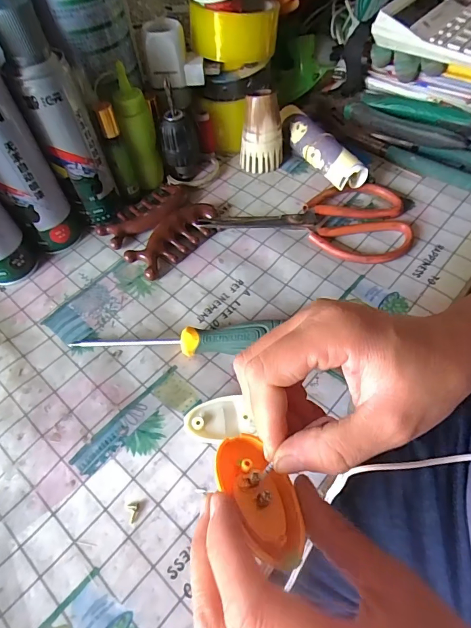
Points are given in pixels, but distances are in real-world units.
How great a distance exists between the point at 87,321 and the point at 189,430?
14.4 cm

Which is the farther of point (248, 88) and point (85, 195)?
point (248, 88)

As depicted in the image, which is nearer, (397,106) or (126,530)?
(126,530)

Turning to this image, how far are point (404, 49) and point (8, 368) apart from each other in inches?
20.64

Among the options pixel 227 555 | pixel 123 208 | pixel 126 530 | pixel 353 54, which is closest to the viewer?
pixel 227 555

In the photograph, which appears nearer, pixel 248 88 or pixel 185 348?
pixel 185 348

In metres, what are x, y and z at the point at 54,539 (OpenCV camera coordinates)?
(-0.117, 0.145, 0.246)

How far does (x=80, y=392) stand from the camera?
0.298 meters

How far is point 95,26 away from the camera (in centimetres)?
33.3

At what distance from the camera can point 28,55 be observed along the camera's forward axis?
0.932 feet

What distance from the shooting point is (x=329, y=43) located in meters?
0.468

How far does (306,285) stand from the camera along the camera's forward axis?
347 millimetres

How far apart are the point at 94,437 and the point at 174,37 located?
1.211 ft

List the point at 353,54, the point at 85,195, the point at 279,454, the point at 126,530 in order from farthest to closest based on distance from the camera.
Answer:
the point at 353,54 → the point at 85,195 → the point at 126,530 → the point at 279,454

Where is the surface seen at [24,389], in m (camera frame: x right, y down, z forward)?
(-0.167, 0.060, 0.303)

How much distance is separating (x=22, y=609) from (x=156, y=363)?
0.557 ft

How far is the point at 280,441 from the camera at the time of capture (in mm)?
173

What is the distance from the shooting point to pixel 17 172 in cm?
31.5

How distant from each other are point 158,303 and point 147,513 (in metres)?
0.171

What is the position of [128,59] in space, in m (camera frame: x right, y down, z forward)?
(-0.104, -0.247, 0.372)

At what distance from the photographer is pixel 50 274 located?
0.374m

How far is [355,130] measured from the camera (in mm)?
452

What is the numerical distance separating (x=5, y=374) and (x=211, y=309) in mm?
176
